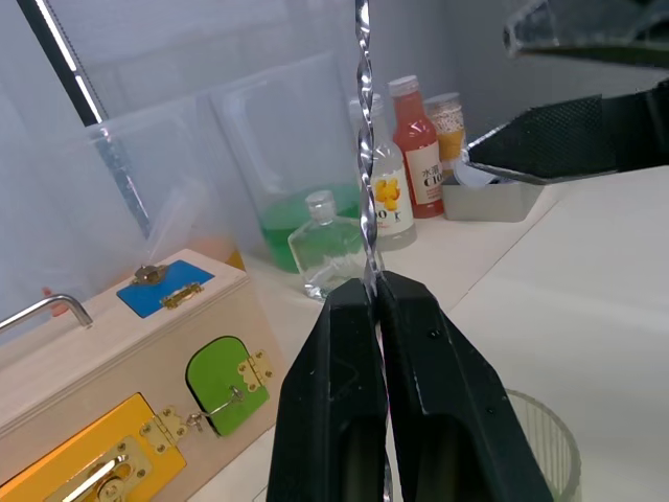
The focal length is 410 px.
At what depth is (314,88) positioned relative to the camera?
49.6cm

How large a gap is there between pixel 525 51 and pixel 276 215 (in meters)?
0.43

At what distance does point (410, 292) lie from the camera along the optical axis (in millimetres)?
81

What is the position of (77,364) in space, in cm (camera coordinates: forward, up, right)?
(25.7, -7.2, -16.0)

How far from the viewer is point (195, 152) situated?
433mm

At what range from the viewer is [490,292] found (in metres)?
0.42

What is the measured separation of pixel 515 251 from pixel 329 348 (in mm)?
451

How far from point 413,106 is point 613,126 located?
447mm

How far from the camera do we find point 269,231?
0.54 metres

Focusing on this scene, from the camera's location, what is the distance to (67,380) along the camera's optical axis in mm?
244

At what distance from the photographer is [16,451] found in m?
0.23

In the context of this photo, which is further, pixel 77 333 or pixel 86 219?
pixel 86 219

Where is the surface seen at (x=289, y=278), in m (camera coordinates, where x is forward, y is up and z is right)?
(0.566, -0.039, -0.060)

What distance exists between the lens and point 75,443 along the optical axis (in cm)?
24.4

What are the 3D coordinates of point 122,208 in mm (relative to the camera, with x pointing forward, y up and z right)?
(382, 38, -195)

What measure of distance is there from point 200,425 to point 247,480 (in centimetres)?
5.4

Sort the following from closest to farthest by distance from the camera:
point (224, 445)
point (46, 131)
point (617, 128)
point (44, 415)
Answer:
point (617, 128) < point (44, 415) < point (224, 445) < point (46, 131)

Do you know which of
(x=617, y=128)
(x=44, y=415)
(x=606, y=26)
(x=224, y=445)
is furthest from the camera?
(x=224, y=445)

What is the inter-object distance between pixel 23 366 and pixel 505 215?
0.51m

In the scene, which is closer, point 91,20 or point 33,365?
point 33,365

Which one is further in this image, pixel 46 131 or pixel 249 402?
pixel 46 131

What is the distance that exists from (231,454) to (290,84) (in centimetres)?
38.4

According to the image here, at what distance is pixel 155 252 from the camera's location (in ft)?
1.31
